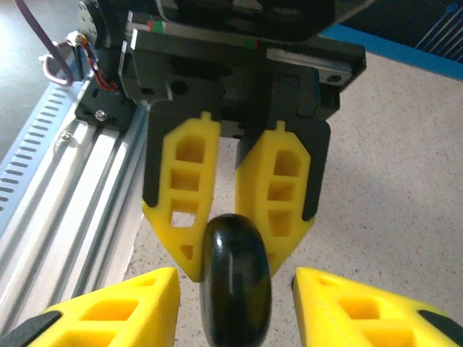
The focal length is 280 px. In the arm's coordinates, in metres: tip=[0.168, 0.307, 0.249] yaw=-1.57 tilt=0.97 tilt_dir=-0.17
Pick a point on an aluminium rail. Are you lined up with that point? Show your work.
Aluminium rail: at (58, 188)
Spot straight below the gripper: (236, 281)
Offset right in the picture ≈ -0.152 m
Offset up in the picture ≈ 0.128 m
Picture right, in the arm's axes = (cos(yaw), sin(yaw)) = (cos(-1.57), sin(-1.57)) = (0.001, -1.000)
Picture up, in the arm's axes = (-sin(yaw), cos(yaw)) = (1.000, 0.001)
Move = offset right × picture right + offset up × picture up = -0.152 × (0.001, -1.000) + 0.128 × (1.000, 0.001) = (0.128, 0.152) m
Target = tip + move = (0.168, 0.307) + (0.128, 0.152) = (0.296, 0.459) m
Distance to move = √(0.128² + 0.152²) = 0.199 m
Lined up (within 0.02 m)? 0.199 ≥ 0.02, so no
